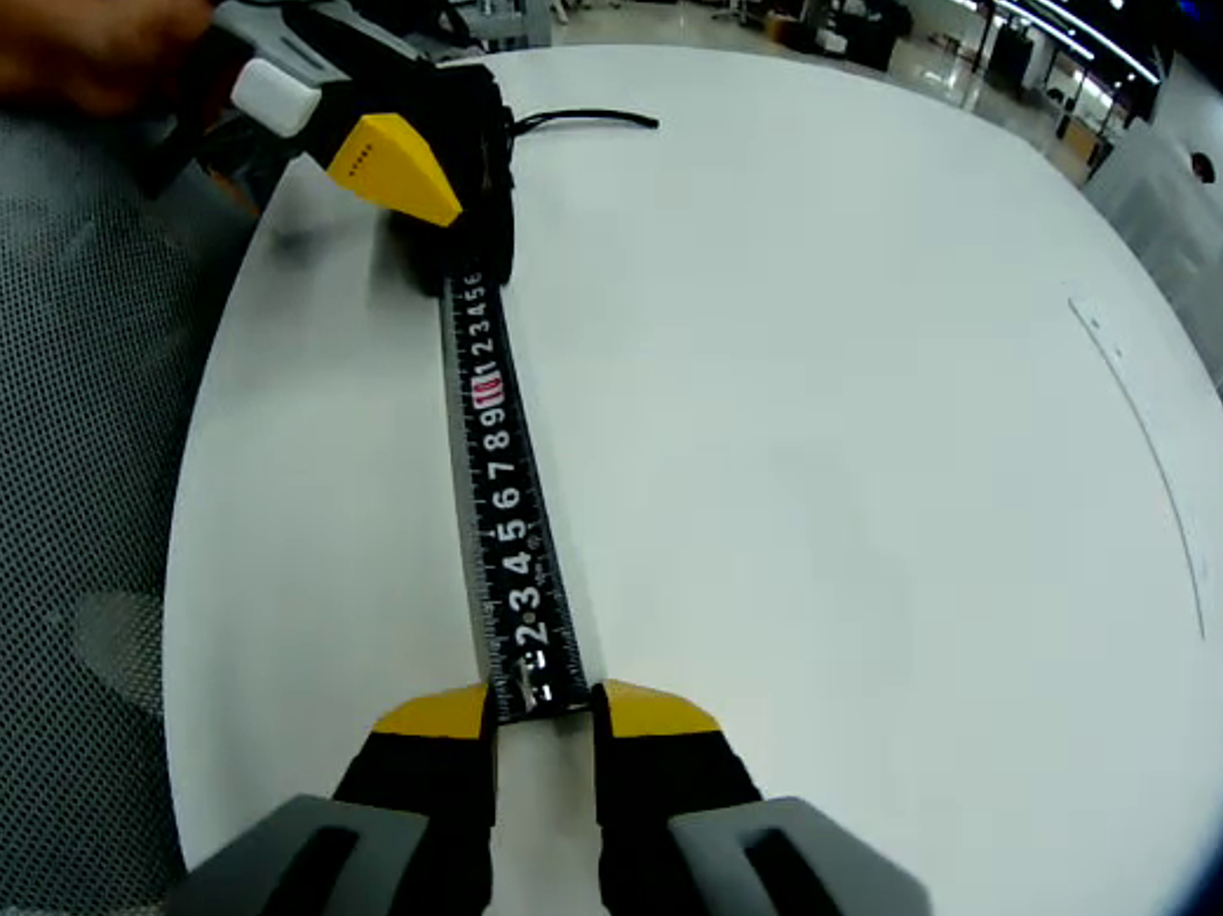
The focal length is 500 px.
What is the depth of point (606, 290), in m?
0.200
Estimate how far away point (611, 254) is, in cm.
21.1
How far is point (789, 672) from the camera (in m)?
0.123
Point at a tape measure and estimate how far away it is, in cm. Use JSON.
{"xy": [519, 600], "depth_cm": 12.6}
